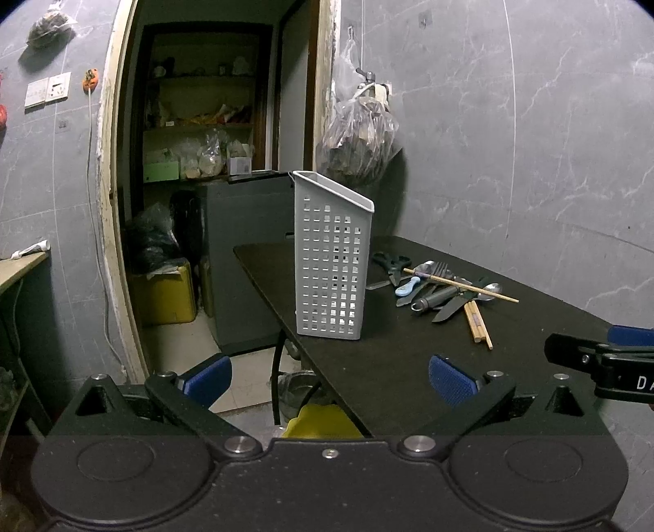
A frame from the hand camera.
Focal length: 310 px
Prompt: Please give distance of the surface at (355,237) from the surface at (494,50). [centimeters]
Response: 61.8

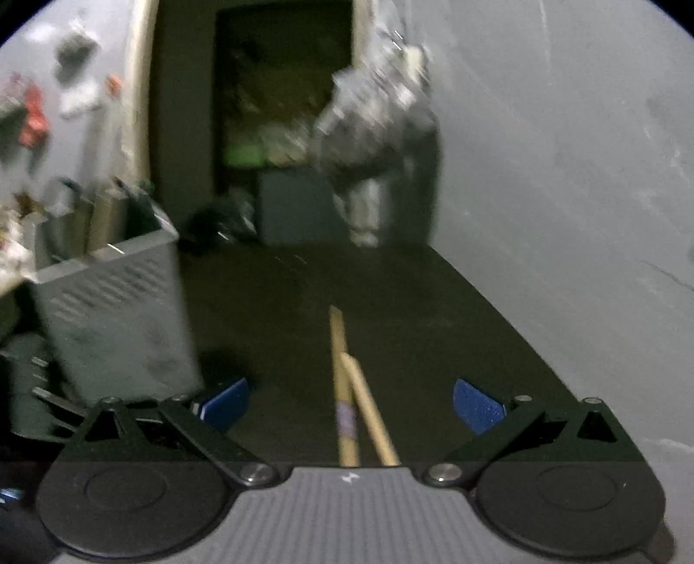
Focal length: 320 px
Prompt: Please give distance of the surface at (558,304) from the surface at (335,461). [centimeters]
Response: 30.4

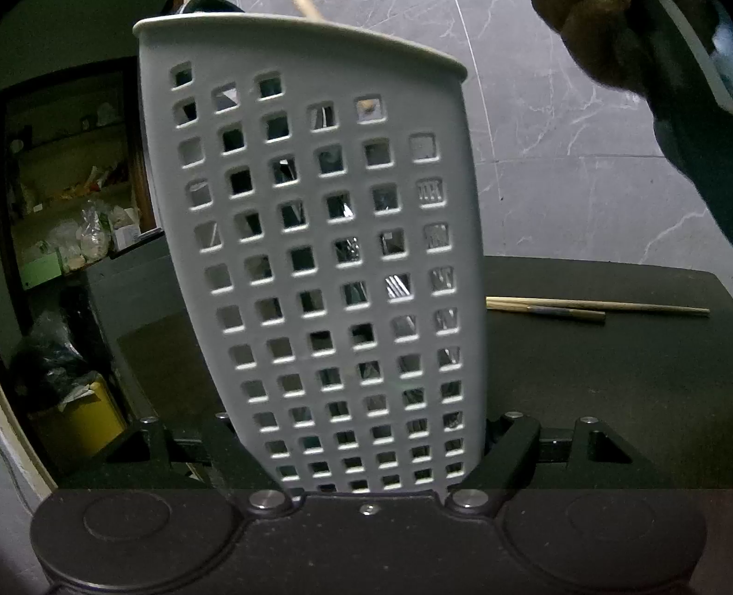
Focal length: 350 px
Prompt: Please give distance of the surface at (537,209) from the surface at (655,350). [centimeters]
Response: 34.2

